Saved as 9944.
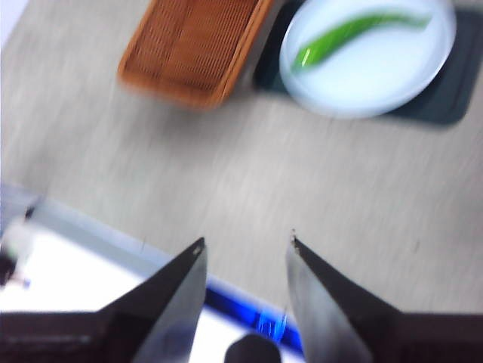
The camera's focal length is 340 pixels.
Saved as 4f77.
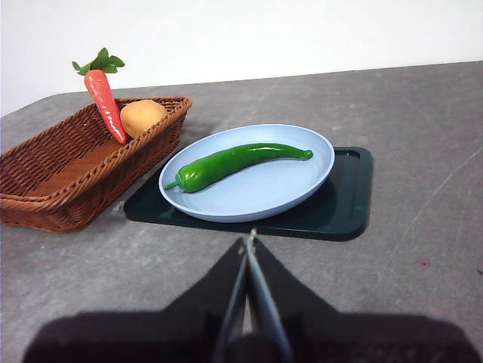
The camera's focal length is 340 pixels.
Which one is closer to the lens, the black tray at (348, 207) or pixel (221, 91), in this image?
black tray at (348, 207)
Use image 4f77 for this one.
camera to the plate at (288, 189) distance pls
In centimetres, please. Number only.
36.7
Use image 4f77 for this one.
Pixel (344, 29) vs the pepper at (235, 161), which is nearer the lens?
pepper at (235, 161)
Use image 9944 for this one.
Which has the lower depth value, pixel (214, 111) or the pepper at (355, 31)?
pepper at (355, 31)
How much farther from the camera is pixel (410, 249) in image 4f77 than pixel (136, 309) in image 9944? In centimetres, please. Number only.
20.0
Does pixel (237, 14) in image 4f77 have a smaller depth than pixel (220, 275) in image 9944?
no
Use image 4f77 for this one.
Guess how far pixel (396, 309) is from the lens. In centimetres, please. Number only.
23.6
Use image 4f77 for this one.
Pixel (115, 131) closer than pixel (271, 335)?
no
